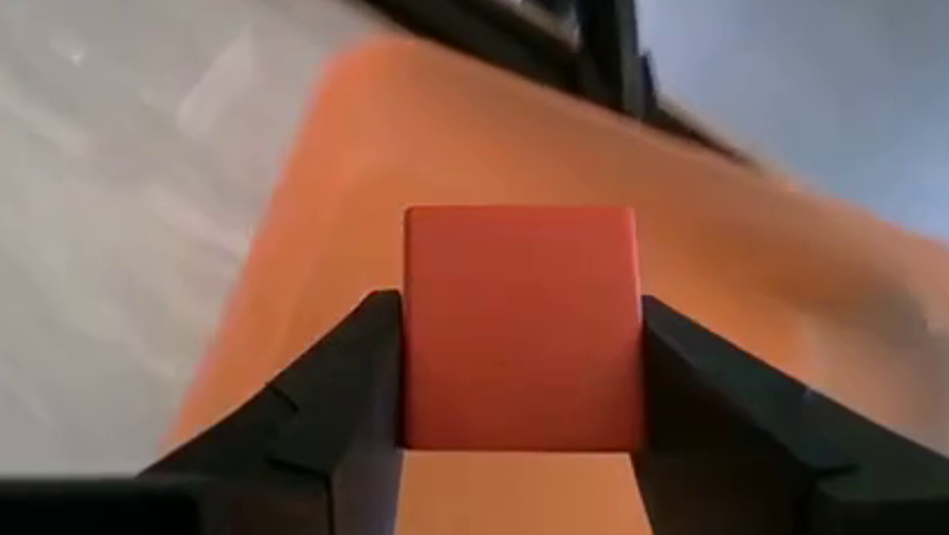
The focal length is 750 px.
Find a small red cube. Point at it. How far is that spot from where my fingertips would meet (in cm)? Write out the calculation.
Where the fingertips would meet: pixel (504, 336), depth ≈ 10.9 cm
Small red cube: pixel (519, 328), depth ≈ 9.3 cm
Forward = object depth − fingertip depth = 9.3 − 10.9 = -1.6 cm
Right of the fingertips ≈ 0.0 cm
Down from the fingertips ≈ -0.4 cm
Total distance = √(forward² + right² + down²) = √((-1.6)² + 0.0² + (-0.4)²) = 1.6 cm
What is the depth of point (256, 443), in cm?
6.3
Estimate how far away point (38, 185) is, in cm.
23.9
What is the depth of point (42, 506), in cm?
3.4
